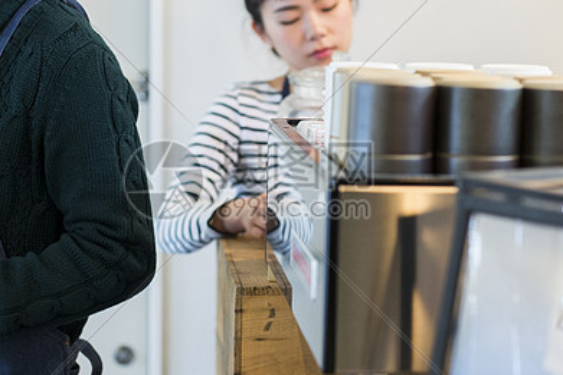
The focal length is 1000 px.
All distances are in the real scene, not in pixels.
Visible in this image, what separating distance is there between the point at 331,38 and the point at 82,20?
71 cm

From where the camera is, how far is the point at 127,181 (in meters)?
1.29

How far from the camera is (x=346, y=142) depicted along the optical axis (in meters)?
0.77

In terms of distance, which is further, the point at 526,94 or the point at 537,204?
the point at 526,94

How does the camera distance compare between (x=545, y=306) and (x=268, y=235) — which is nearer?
(x=545, y=306)

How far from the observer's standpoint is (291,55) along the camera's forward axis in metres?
1.98

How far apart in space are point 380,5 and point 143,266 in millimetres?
1246

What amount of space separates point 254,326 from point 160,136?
108 cm

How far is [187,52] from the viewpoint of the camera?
7.68 feet

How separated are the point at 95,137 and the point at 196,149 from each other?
70cm

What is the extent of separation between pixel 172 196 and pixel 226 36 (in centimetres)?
45

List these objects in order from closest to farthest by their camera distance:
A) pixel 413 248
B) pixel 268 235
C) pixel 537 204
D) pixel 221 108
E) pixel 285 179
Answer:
1. pixel 537 204
2. pixel 413 248
3. pixel 285 179
4. pixel 268 235
5. pixel 221 108

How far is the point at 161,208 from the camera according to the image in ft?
7.26

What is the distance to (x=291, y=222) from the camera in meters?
0.92

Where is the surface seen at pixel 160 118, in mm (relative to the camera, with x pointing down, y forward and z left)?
(-161, 2354, 285)

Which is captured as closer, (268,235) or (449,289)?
(449,289)

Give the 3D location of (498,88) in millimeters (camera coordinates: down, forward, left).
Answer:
(-74, 755, -162)

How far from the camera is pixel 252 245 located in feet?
5.50

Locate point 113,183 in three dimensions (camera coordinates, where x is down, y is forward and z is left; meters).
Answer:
(0.00, 1.26, 0.21)

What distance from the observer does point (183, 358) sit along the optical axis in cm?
240

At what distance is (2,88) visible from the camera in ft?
4.21

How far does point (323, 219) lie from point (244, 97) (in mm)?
1273

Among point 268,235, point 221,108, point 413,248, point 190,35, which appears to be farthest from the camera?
point 190,35
